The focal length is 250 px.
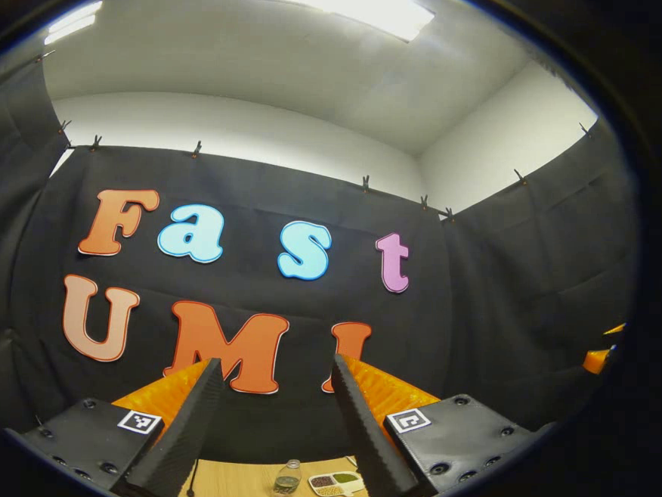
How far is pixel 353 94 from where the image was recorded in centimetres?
202.6

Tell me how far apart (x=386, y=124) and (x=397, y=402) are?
2.946 metres

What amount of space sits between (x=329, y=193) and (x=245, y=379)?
0.856m

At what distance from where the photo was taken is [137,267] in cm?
57.5

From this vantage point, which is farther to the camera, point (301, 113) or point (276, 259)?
point (301, 113)

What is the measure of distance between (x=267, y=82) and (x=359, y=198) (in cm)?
189.8

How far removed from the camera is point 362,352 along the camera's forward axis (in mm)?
772

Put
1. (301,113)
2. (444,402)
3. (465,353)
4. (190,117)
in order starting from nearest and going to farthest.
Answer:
(444,402) → (465,353) → (190,117) → (301,113)

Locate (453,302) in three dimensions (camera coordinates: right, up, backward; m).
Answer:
(0.559, -0.260, -0.962)

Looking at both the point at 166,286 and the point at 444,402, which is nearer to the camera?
the point at 444,402

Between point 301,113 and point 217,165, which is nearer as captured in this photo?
point 217,165

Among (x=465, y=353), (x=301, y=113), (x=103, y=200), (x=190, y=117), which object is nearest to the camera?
(x=103, y=200)

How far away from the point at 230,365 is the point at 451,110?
3.088m

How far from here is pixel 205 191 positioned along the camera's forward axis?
0.792 m

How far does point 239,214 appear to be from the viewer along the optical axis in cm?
79.9

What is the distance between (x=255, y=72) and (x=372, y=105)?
1.257 m

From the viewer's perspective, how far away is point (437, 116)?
2.170 metres

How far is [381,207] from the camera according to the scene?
3.550 feet

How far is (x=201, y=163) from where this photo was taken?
0.837 meters

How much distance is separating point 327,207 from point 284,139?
4.554 feet

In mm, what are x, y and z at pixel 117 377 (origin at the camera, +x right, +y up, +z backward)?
(-616, -464, -414)

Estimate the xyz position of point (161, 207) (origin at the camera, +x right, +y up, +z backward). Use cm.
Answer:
(-59.0, 17.1, -68.9)

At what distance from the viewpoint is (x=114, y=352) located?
1.441 ft
